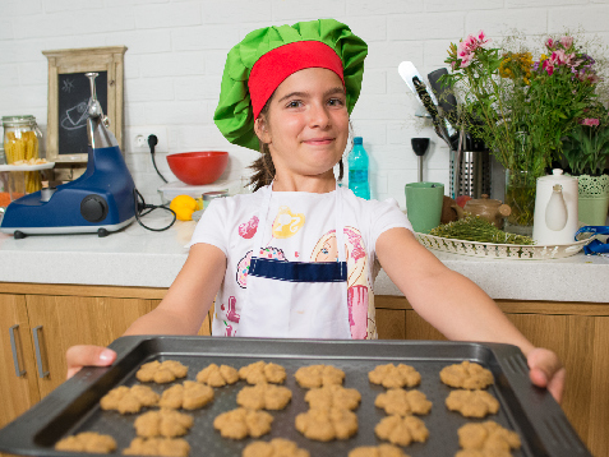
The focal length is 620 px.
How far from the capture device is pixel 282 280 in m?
1.26

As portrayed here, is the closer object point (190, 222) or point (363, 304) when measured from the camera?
point (363, 304)

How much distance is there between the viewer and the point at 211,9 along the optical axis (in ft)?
7.35

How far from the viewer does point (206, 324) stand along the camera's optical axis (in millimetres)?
1737

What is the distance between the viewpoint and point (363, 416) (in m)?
0.87

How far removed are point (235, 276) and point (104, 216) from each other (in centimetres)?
79

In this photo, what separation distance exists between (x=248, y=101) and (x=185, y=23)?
1013 millimetres

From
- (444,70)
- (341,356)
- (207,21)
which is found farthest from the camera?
(207,21)

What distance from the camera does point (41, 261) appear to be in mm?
1792

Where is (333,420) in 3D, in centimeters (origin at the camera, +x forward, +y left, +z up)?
(82, -4, -26)

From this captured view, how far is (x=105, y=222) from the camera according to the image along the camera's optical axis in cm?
194

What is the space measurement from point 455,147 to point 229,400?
133 cm

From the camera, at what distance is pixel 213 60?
2.27m

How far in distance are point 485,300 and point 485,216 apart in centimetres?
73

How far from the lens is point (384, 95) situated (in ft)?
7.08

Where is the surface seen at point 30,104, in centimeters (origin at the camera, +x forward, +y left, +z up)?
(247, 107, 48)

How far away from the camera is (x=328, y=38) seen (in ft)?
4.37

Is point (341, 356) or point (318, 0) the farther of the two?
point (318, 0)

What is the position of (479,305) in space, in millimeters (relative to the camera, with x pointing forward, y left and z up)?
(1014, -290, -128)

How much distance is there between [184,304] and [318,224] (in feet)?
1.10

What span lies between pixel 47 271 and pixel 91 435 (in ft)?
3.74

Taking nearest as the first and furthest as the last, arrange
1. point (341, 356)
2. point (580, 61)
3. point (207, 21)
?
1. point (341, 356)
2. point (580, 61)
3. point (207, 21)
